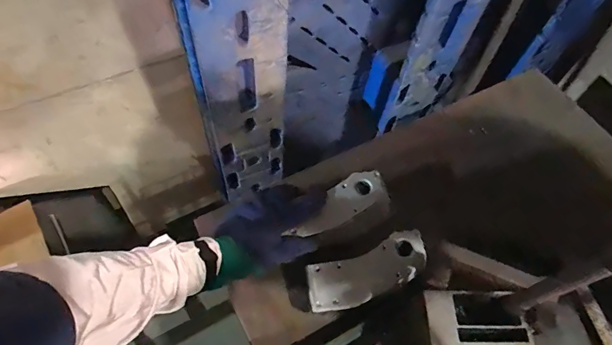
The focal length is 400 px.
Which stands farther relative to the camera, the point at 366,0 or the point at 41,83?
the point at 366,0

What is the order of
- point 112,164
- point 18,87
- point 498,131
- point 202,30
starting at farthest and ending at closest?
point 112,164 → point 498,131 → point 18,87 → point 202,30

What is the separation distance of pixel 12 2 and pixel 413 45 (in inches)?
26.34

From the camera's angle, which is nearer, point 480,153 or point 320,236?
point 320,236

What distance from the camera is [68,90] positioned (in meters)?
0.72

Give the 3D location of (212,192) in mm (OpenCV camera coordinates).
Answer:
(-282, 61, 1209)

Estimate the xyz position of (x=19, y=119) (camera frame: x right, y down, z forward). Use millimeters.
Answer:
(-517, -96, 726)

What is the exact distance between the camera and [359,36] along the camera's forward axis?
873 millimetres

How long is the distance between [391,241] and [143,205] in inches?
33.16

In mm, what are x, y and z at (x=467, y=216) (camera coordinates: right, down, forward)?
(285, 77, 708)

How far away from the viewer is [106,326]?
1.260ft

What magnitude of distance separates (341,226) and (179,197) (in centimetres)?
73.8

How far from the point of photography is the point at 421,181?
27.96 inches

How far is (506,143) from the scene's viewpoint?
775 mm

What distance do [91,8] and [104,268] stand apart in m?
0.47

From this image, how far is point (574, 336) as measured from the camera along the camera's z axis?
50.0cm

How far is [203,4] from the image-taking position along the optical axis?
528 millimetres

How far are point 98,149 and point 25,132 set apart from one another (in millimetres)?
145

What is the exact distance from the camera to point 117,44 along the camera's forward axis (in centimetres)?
71.2

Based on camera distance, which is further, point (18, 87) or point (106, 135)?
point (106, 135)

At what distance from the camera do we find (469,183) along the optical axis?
73.1cm

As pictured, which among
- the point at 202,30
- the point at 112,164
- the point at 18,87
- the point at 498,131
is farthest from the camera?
the point at 112,164

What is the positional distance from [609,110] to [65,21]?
1403mm
